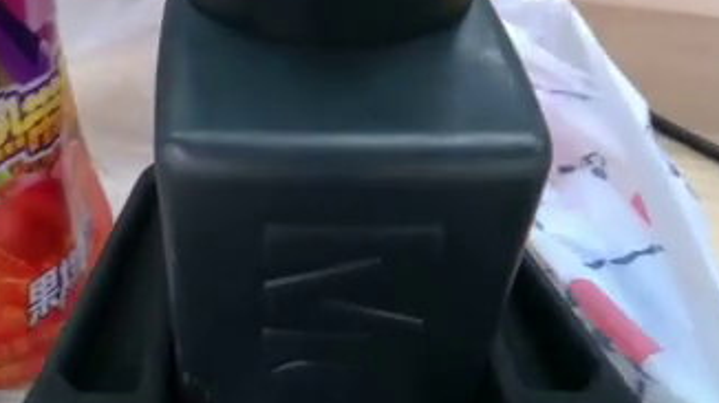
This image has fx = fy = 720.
how far apart the scanner seen at x=331, y=249 and the spot at x=80, y=219
Answer: 116 millimetres
In terms of distance to the camera, which is greater: the scanner seen at x=331, y=249 or the spot at x=80, y=219?
Answer: the spot at x=80, y=219
distance from camera to the spot at x=365, y=49?
Answer: 71 millimetres
